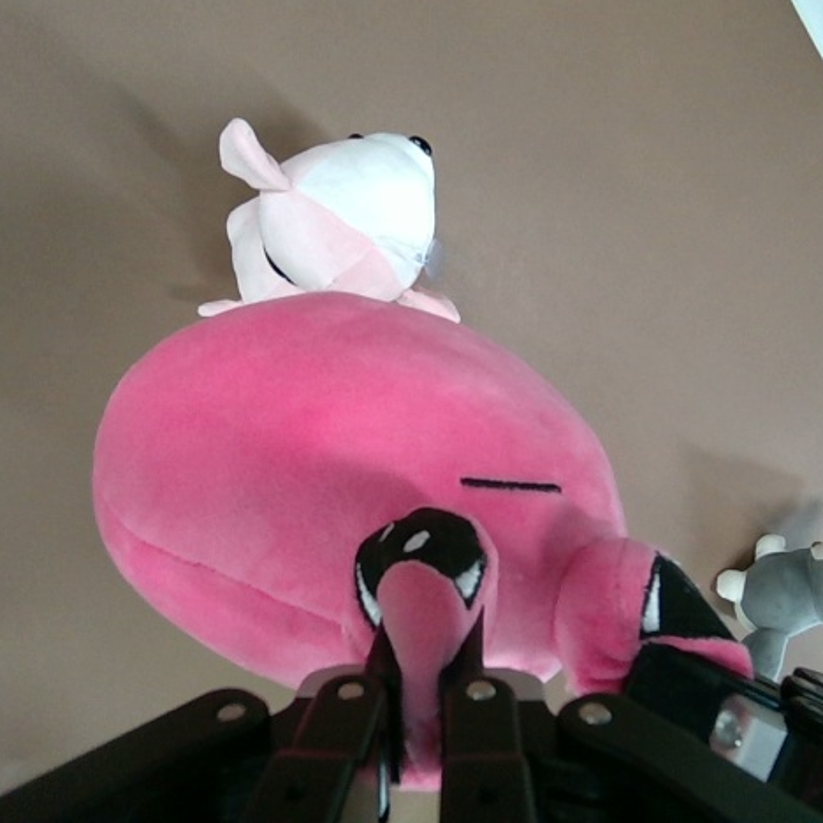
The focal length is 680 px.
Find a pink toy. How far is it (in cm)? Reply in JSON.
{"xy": [326, 466], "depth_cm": 18.5}
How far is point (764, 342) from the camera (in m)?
0.749
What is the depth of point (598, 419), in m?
0.692
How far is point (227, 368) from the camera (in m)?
0.196
